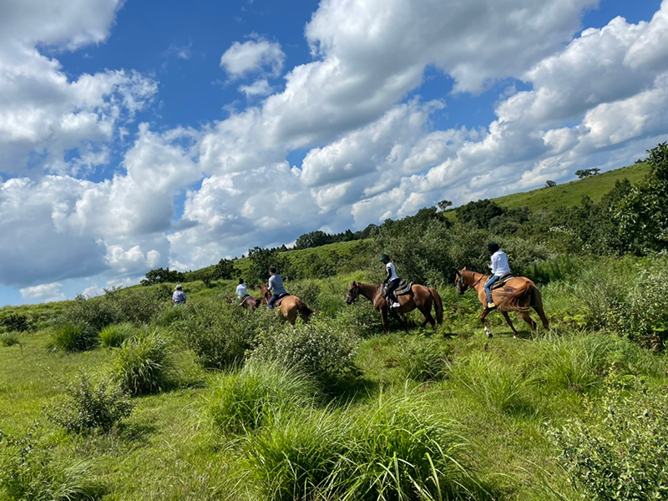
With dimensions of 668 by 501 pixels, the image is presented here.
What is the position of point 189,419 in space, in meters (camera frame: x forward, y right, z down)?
(5.89, -2.20, 2.58)

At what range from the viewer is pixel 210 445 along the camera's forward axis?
525 centimetres

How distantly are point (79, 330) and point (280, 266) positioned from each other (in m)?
20.1

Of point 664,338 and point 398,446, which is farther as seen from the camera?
point 664,338

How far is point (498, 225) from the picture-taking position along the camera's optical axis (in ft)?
183

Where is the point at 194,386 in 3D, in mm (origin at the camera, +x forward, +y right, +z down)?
(8578, -3107, 3015)

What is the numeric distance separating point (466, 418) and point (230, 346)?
5.85 meters

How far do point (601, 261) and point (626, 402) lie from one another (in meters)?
15.6

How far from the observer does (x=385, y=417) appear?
3816 millimetres

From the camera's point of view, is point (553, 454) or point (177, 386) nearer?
point (553, 454)

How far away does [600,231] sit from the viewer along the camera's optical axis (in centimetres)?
2372

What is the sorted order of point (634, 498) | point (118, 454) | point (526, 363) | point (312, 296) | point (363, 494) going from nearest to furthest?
point (634, 498) < point (363, 494) < point (118, 454) < point (526, 363) < point (312, 296)

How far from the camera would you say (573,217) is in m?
40.8

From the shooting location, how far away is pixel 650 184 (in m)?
12.6

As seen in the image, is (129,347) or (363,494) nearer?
(363,494)

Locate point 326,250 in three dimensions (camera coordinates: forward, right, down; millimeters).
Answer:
(78500, -1613, -85)

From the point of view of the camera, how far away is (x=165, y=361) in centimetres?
889

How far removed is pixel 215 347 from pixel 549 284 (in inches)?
478

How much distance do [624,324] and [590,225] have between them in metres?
24.9

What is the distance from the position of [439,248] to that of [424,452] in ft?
46.7

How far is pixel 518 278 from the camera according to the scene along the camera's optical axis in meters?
10.1

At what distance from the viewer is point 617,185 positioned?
48.8 m

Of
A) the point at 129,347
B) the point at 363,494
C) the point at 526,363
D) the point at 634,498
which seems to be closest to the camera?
the point at 634,498
